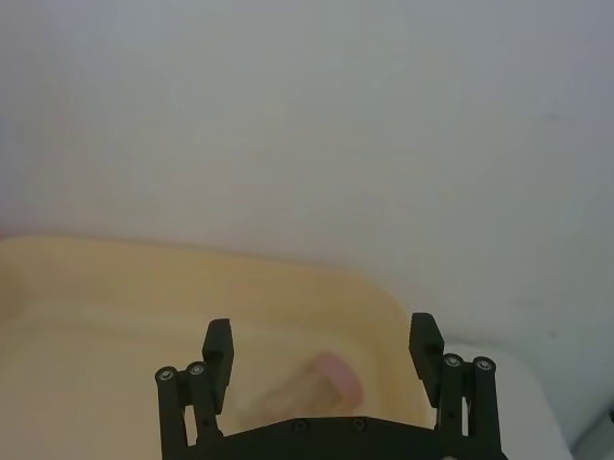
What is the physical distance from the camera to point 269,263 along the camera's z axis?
0.354m

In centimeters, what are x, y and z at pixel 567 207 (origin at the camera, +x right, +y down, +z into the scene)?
(20.4, -1.8, 33.2)

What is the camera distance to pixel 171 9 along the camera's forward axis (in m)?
0.271

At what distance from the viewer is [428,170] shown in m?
0.320

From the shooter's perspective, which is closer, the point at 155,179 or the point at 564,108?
the point at 564,108

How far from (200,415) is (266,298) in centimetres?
24.5

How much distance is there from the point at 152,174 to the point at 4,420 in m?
0.208

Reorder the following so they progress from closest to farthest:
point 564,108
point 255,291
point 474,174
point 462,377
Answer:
1. point 462,377
2. point 564,108
3. point 474,174
4. point 255,291

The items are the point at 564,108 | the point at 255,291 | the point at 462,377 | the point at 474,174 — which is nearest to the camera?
the point at 462,377

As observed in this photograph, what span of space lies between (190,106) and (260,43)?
0.227ft

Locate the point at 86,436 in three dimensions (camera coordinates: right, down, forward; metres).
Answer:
(-0.158, 0.148, 0.298)

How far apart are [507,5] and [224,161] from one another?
8.39 inches

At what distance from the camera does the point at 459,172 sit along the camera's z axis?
32.1 centimetres

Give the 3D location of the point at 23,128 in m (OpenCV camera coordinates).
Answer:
(-0.220, -0.079, 0.326)

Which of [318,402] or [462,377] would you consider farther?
[318,402]

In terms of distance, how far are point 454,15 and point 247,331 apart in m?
0.289

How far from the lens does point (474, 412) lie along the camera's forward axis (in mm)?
127

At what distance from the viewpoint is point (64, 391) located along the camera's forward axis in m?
0.321

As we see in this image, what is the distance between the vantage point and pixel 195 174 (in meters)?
0.340

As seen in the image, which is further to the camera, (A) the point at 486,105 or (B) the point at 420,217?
(B) the point at 420,217

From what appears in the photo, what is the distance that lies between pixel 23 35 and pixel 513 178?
0.363 metres

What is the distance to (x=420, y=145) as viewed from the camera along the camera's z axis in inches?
12.24

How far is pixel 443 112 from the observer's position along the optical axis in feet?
0.966
